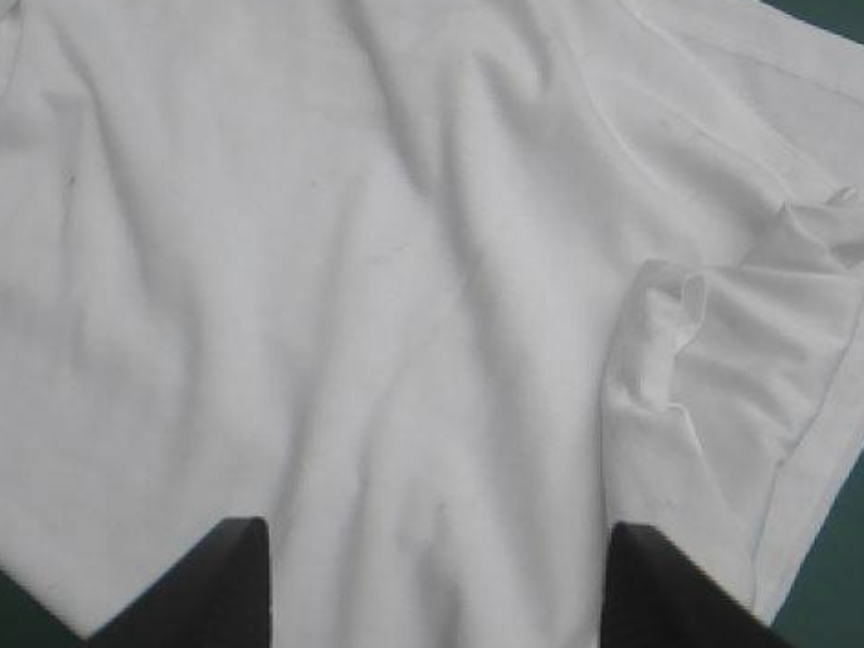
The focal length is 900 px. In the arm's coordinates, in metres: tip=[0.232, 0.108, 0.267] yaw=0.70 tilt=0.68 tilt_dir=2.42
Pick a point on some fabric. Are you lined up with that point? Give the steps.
Fabric: at (356, 317)
Spot straight below the gripper: (492, 615)
Gap right in the picture ≈ -0.050 m
Gap up in the picture ≈ 0.105 m
Picture right, in the arm's axes = (cos(yaw), sin(yaw)) = (cos(0.70), sin(0.70)) = (0.765, 0.644)
Picture up, in the arm's axes = (-sin(yaw), cos(yaw)) = (-0.644, 0.765)
Move = gap right · picture right + gap up · picture up = -0.050 · (0.765, 0.644) + 0.105 · (-0.644, 0.765) = (-0.106, 0.048) m
Goal = tip + move = (0.232, 0.108) + (-0.106, 0.048) = (0.126, 0.156) m
Length of the move = √((-0.106)² + 0.048²) = 0.116 m
Lined up (within 0.02 m)? 0.116 ≥ 0.02, so no
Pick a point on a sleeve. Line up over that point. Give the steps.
Sleeve: at (758, 317)
Spot straight below the gripper: (492, 615)
Gap right in the picture ≈ 0.093 m
Gap up in the picture ≈ 0.103 m
Picture right, in the arm's axes = (cos(yaw), sin(yaw)) = (cos(0.70), sin(0.70)) = (0.765, 0.644)
Picture up, in the arm's axes = (-sin(yaw), cos(yaw)) = (-0.644, 0.765)
Move = gap right · picture right + gap up · picture up = 0.093 · (0.765, 0.644) + 0.103 · (-0.644, 0.765) = (0.005, 0.139) m
Goal = tip + move = (0.232, 0.108) + (0.005, 0.139) = (0.237, 0.247) m
Length of the move = √(0.005² + 0.139²) = 0.139 m
Already lined up (within 0.02 m)? 0.139 ≥ 0.02, so no
